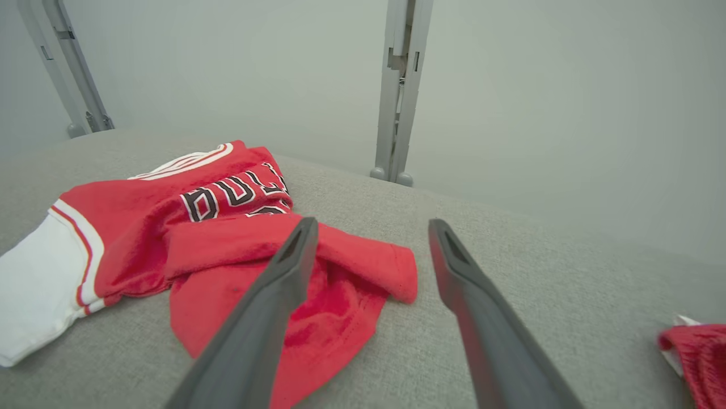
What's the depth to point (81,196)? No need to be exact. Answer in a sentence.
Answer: Point (81,196) sits 0.26 metres from the camera.
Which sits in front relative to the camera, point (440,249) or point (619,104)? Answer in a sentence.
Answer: In this photo, of point (440,249) and point (619,104), the one closer to the camera is point (440,249).
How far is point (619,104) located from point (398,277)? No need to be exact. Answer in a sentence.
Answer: The distance of point (619,104) from point (398,277) is about 0.55 metres.
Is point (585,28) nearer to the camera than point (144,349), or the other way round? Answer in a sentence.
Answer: From the camera's viewpoint, the closer of point (144,349) and point (585,28) is point (144,349).
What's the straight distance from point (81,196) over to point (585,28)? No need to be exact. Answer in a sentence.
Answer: Between point (81,196) and point (585,28), the distance is 0.72 metres.
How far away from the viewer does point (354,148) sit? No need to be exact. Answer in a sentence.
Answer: In this image, the depth of point (354,148) is roughly 0.70 metres.
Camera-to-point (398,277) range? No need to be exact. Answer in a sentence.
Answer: The distance from the camera to point (398,277) comes out to 0.21 metres.
